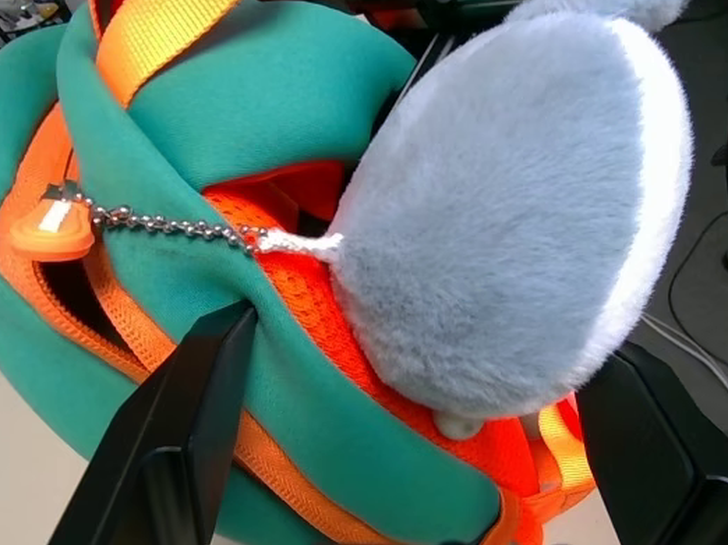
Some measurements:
A gripper sweeps horizontally across the image from the left edge to the right edge. Which does it pass first, the orange strap at (x=173, y=6) or the orange rubber tag at (x=52, y=233)? Answer: The orange rubber tag
Which of the orange strap at (x=173, y=6) or the orange rubber tag at (x=52, y=233) survives longer if the picture is cropped upward from its bottom? Answer: The orange strap
If a detector's box for the orange strap at (x=173, y=6) landed squarely on the orange rubber tag at (x=52, y=233), is the box displaced to the left or right of where it belongs? Answer: Left
